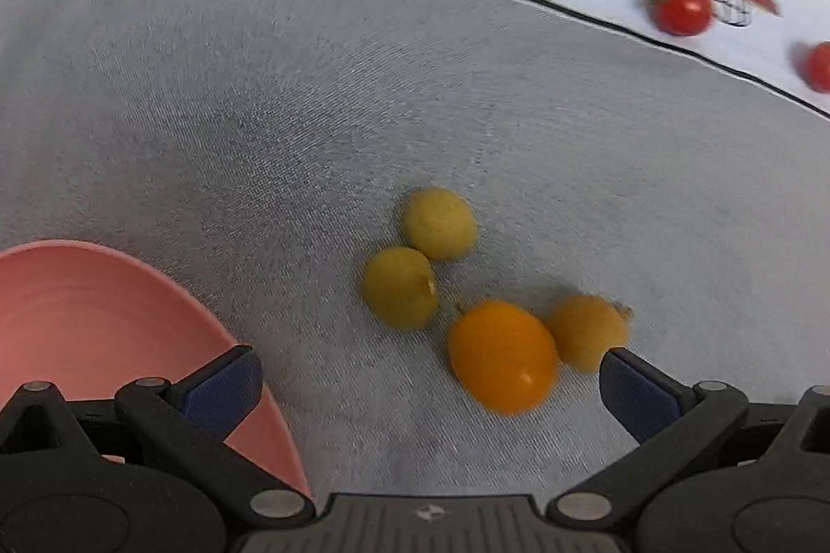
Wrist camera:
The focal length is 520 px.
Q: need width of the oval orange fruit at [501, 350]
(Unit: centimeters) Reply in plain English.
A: Side to side, the width of the oval orange fruit at [501, 350] is about 4.1 centimeters.
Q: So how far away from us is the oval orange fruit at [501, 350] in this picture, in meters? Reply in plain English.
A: The oval orange fruit at [501, 350] has a depth from the camera of 0.169 meters.
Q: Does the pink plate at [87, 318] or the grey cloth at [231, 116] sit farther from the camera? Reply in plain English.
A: In terms of distance to the camera, between the pink plate at [87, 318] and the grey cloth at [231, 116] the larger belongs to the grey cloth.
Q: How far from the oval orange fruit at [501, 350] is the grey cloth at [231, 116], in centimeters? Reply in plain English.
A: The estimated distance from the oval orange fruit at [501, 350] to the grey cloth at [231, 116] is 14.5 centimeters.
